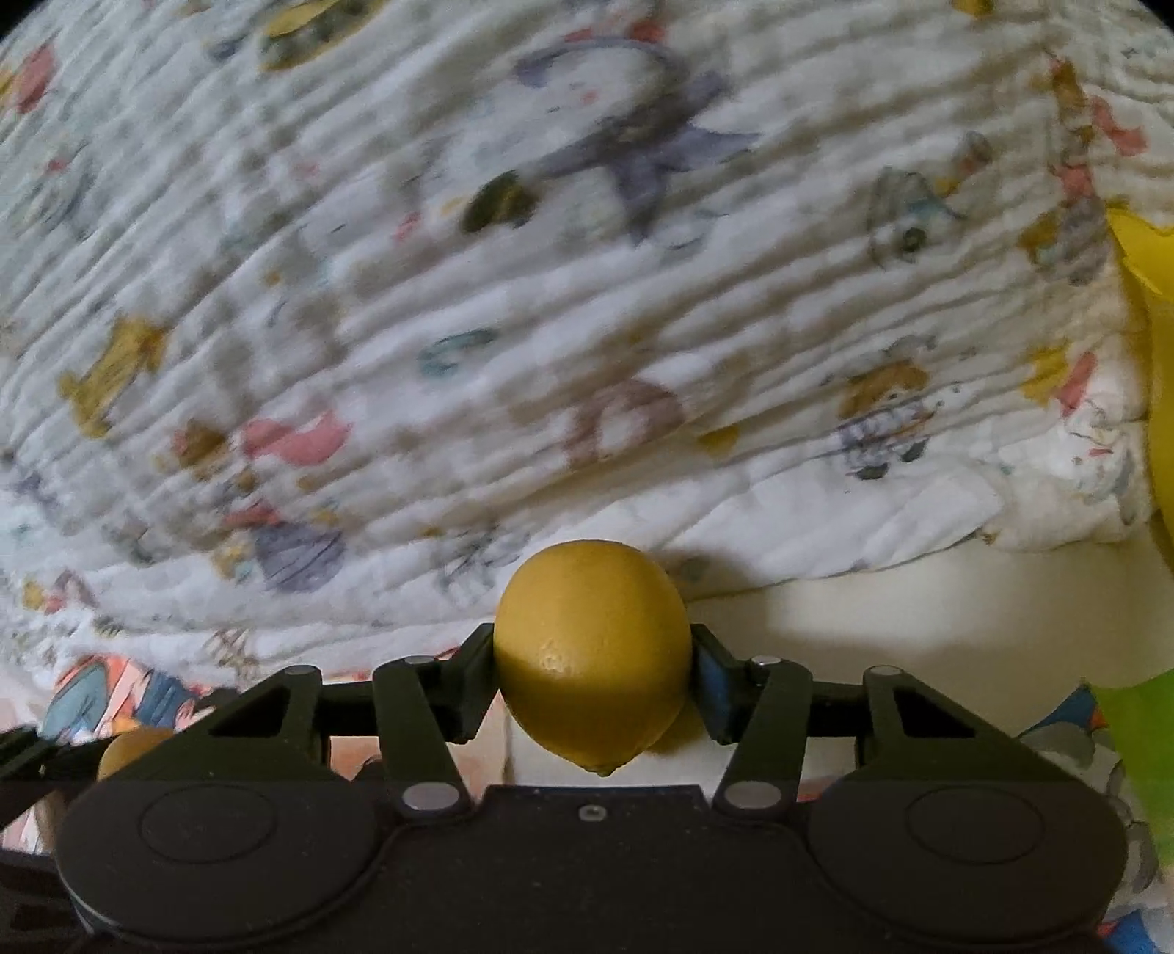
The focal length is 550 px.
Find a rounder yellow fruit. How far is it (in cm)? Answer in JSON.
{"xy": [593, 647], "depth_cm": 11.5}
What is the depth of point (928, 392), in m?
0.156
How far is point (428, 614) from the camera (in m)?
0.193
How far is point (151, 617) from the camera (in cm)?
20.7
